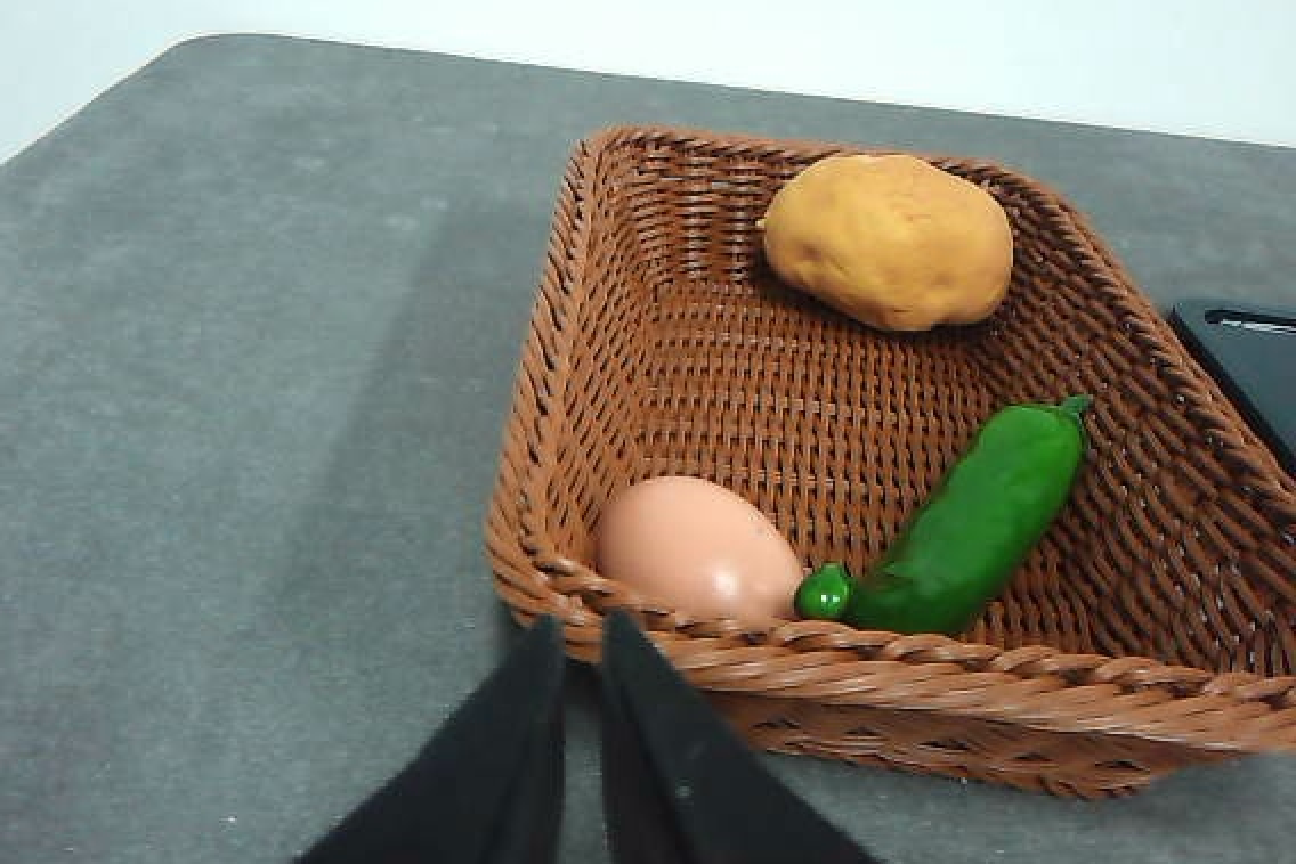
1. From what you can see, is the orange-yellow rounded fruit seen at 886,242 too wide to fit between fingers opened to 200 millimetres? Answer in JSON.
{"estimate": false}
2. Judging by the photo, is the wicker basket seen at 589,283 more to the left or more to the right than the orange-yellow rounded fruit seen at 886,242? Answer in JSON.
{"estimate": "left"}
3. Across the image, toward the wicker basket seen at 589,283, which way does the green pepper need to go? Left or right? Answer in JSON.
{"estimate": "left"}
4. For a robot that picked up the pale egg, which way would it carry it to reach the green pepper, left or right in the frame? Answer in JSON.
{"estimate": "right"}
